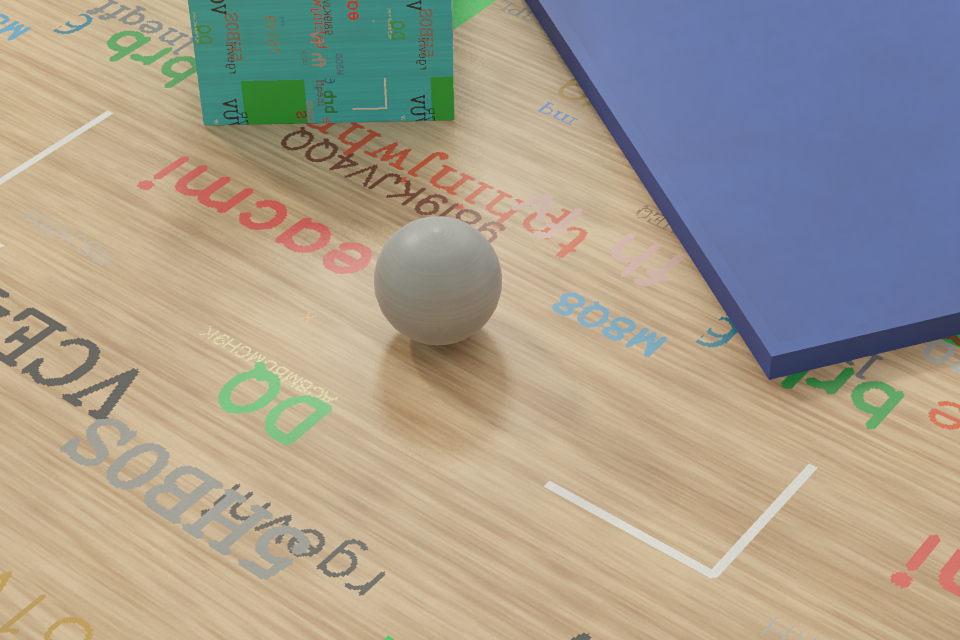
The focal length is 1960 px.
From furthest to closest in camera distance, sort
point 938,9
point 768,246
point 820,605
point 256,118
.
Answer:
point 938,9 > point 256,118 > point 768,246 > point 820,605

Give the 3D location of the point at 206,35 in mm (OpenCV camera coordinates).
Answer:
(-102, -106, 729)

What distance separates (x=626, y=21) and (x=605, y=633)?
1.052 feet

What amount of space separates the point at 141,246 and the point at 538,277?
0.143 m

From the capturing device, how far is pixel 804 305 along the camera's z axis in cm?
66.8

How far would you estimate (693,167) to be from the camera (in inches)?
28.65

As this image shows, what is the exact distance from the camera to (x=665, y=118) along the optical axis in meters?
0.751

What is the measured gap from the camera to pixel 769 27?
799mm

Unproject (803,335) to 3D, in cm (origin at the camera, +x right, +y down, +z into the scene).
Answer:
(10.8, 0.5, 65.6)

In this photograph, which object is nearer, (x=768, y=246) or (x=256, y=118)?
(x=768, y=246)

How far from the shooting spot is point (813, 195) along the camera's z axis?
71.4 cm

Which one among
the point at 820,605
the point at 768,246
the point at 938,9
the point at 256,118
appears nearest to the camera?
the point at 820,605

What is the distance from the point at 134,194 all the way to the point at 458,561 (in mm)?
219

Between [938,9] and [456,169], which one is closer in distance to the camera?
[456,169]

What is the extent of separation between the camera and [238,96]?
0.747 meters

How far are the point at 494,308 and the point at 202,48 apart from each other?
0.169 m

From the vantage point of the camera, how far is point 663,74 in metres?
0.774

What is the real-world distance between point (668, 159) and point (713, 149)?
18 millimetres

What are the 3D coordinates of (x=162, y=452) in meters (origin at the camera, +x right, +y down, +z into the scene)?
(-0.101, 0.042, 0.623)

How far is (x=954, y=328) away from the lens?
2.157 feet

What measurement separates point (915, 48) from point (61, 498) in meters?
0.389

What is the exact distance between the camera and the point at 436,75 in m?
0.743
